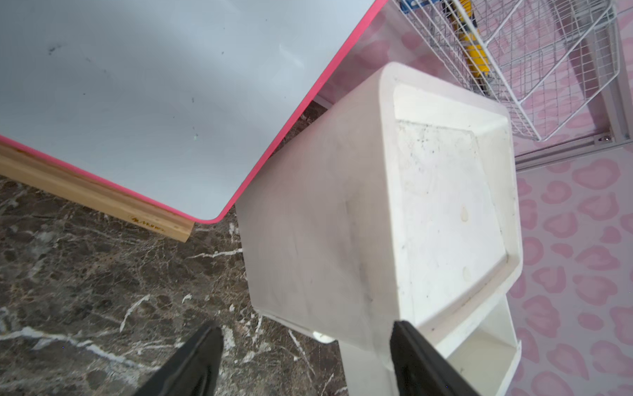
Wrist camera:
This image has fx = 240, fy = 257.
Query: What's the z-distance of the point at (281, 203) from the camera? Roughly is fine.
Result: 25 centimeters.
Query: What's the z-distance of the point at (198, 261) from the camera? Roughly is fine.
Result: 31 centimeters.
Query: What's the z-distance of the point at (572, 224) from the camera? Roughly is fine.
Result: 60 centimeters.
